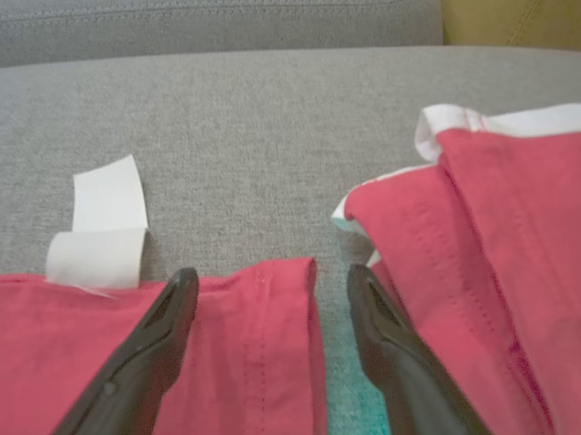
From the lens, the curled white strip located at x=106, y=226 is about 12.4cm away.
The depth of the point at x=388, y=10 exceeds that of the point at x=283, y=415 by 26.2cm.
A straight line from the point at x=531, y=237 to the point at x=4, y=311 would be 14.2cm long.
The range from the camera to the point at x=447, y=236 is 10.1cm.
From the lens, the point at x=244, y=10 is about 32.6cm away.
